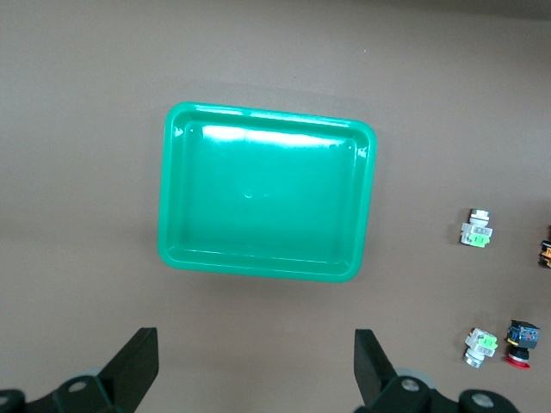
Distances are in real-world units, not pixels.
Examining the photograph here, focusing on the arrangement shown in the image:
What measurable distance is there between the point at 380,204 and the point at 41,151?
56.4 cm

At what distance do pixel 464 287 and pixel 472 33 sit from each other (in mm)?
433

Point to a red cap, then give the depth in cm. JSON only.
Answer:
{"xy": [517, 363], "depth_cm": 59.4}

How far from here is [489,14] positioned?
0.536 metres

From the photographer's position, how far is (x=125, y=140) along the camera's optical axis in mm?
537

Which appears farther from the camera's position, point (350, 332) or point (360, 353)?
point (350, 332)

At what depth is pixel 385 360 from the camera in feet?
0.400

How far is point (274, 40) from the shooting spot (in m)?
0.527

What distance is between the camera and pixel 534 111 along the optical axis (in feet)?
1.838

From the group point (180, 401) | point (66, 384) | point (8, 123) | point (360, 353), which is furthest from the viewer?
point (180, 401)

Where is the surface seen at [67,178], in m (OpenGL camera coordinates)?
(-0.343, 0.052, -0.540)

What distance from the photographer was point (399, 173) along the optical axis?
22.20 inches

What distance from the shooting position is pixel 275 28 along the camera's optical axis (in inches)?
20.67

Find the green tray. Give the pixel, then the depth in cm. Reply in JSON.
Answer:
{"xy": [258, 206], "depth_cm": 56.0}

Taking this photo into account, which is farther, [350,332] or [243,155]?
[350,332]

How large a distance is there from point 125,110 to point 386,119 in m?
0.426

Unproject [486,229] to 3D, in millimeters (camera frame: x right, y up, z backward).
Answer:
(352, -32, -559)

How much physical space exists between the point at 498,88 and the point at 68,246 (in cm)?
76.6

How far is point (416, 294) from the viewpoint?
0.593 meters
